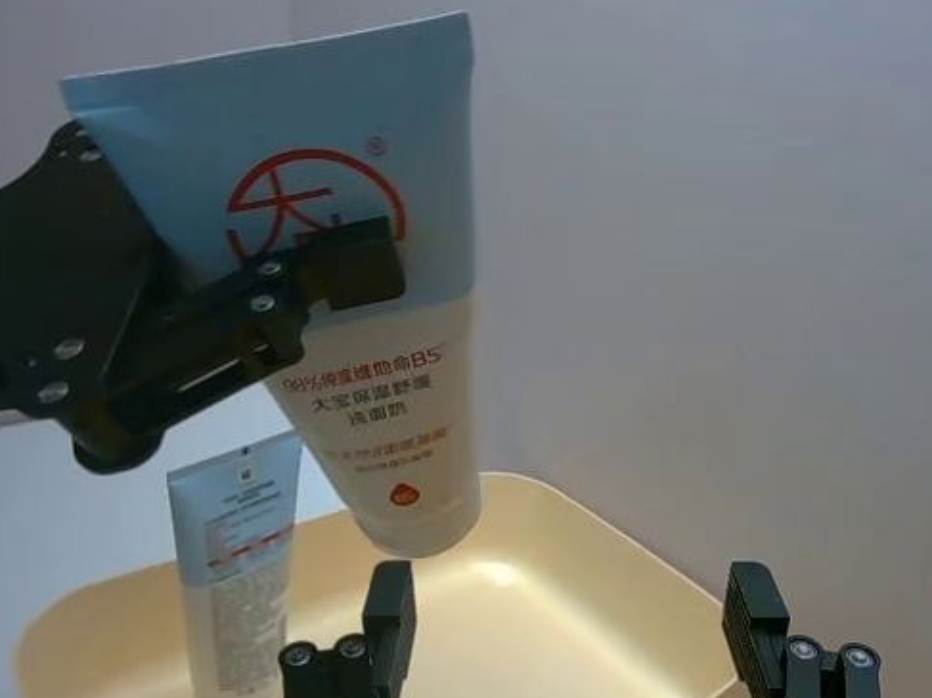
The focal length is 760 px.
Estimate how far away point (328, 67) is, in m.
0.140
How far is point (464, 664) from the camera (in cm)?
49.3
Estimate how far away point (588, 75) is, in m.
0.465
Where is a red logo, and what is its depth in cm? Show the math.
Position in the image: (351, 188)
Edges: (227, 209), (392, 189)
Span in pixels = √((392 - 227)² + (209 - 189)²) = 166 px
True span ≈ 3.4 cm
Distance from the camera = focal length × true span / span in pixels = 760 × 3.4 / 166 = 15.6 cm
